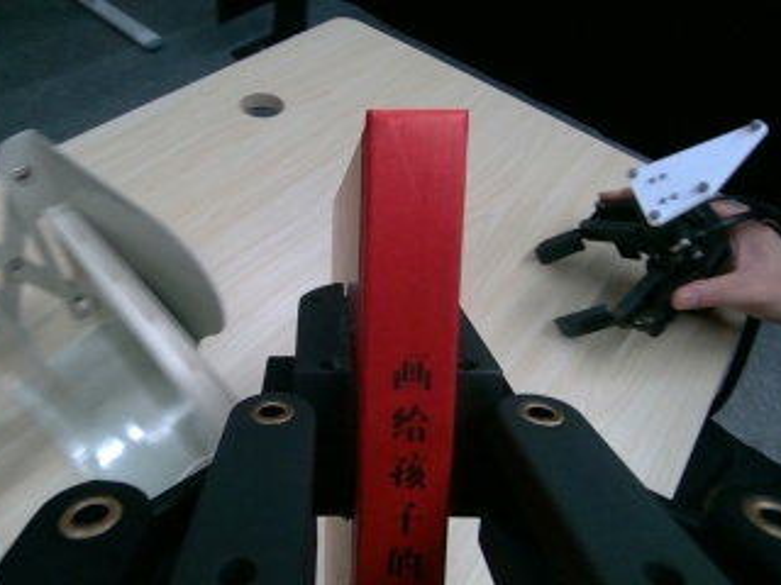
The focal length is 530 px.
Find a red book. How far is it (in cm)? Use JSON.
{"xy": [403, 296], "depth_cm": 6.7}
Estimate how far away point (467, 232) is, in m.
0.503
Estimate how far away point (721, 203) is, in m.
0.365
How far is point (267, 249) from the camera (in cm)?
46.7
